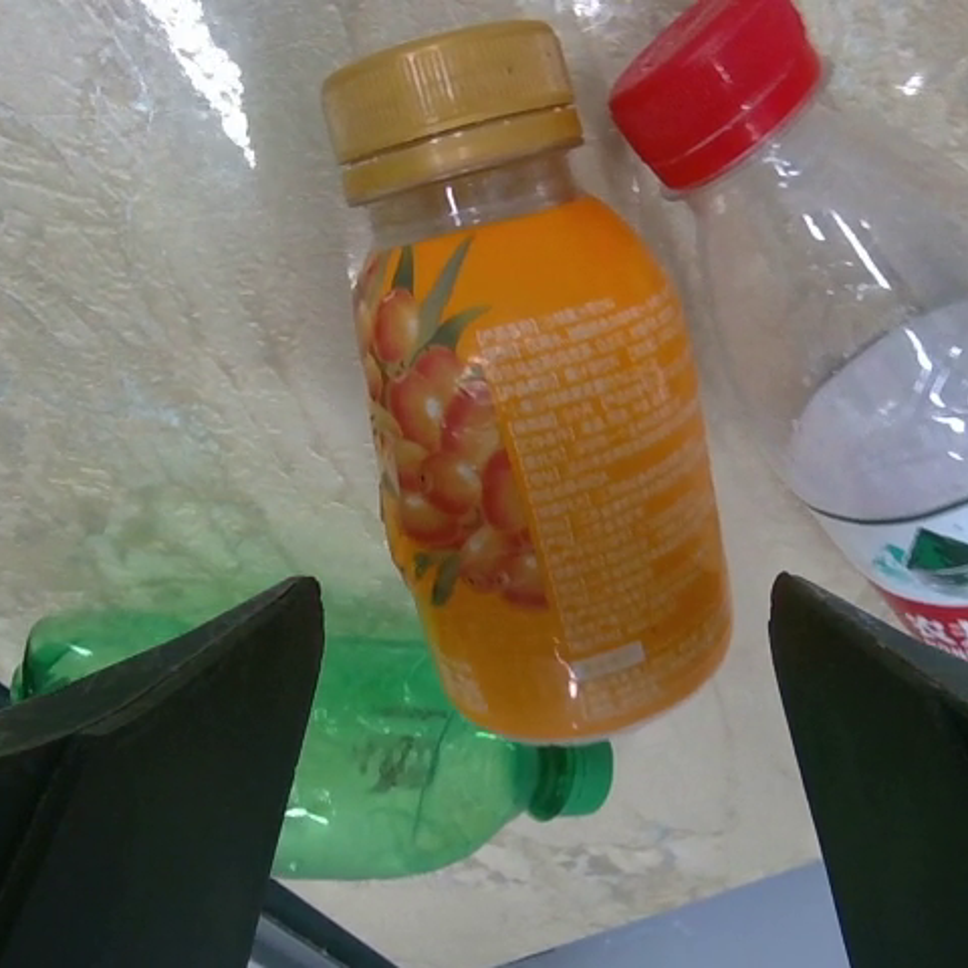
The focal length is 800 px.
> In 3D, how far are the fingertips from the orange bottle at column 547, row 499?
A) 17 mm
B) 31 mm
B
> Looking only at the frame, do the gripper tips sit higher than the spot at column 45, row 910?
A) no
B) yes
B
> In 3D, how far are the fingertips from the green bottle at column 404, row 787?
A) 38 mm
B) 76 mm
B
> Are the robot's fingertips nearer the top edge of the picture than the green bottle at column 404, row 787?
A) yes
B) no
A
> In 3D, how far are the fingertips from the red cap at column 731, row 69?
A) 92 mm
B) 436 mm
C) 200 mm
A
